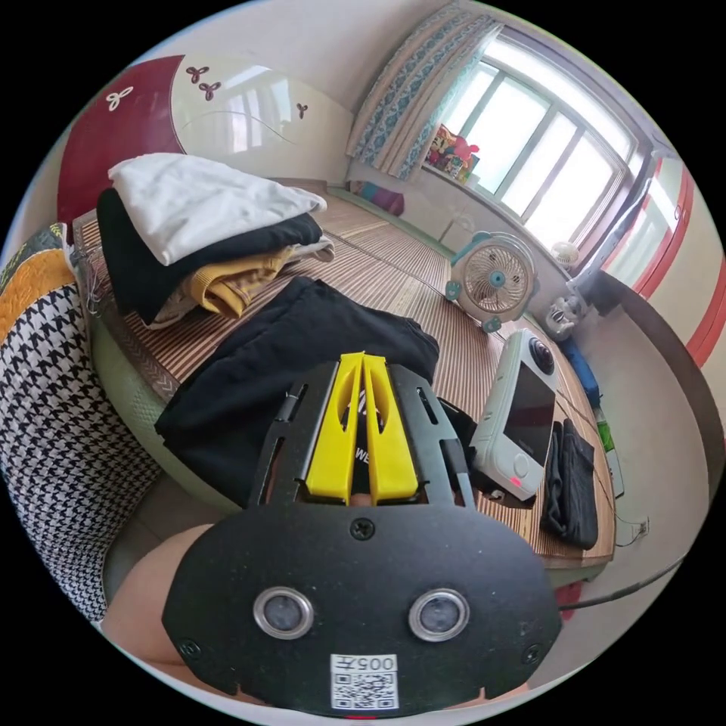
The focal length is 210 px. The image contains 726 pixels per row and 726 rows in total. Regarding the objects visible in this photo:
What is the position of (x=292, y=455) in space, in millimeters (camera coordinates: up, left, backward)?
(-32, 26, -68)

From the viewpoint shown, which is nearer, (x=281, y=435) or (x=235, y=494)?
(x=281, y=435)

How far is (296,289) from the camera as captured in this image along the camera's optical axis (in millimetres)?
355

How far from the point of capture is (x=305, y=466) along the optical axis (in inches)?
2.59

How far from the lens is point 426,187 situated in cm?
121.2

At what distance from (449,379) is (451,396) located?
4.5 cm

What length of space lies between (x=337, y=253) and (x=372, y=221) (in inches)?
24.85

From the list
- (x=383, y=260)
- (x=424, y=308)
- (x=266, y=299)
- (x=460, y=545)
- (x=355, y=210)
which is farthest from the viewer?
(x=355, y=210)

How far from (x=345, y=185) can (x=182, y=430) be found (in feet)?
6.34

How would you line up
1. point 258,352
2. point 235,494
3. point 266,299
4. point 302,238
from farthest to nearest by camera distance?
point 266,299 → point 302,238 → point 258,352 → point 235,494

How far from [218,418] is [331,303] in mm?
261

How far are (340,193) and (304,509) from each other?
1.75 meters

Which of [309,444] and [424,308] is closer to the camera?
[309,444]

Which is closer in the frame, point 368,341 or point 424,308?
point 368,341

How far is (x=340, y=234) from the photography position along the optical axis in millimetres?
719

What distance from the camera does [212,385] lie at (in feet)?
0.67

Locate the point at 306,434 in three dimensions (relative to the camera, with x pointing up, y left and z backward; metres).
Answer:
(-0.026, 0.022, -0.076)

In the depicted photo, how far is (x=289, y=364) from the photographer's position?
0.28 metres

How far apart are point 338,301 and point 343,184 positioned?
1.66 metres

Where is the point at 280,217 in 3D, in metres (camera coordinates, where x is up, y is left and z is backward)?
(0.236, 0.136, -0.274)

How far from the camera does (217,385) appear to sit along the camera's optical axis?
0.21 m

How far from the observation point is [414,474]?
6.5 cm

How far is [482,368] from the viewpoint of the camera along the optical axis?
0.53 m
